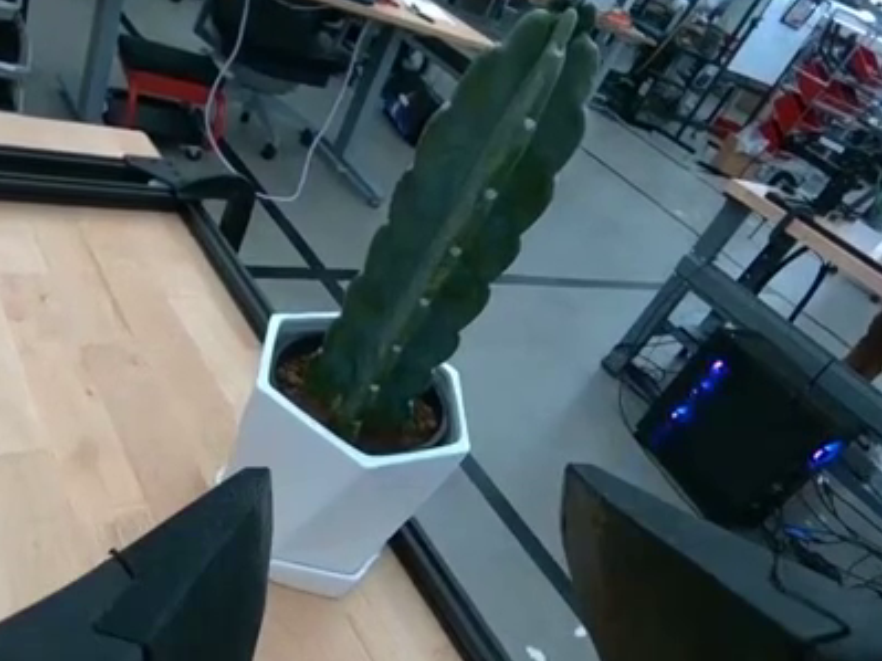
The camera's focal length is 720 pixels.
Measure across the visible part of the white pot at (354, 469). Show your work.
Actual span ≈ 12.3 cm
Edges: (239, 428), (441, 487)
Span in pixels = √((441 − 239)² + (487 − 428)²) = 210 px
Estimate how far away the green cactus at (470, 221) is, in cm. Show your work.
Actual span ≈ 6.8 cm
Edges: (396, 183), (518, 246)
Span in pixels = √((518 − 396)² + (246 − 183)²) = 137 px
Depth = focal length × actual span ÷ span in pixels = 720 × 6.8 ÷ 137 = 35.7 cm
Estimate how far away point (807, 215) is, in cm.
214.9
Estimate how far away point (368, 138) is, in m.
3.891
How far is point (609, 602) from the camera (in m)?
0.089
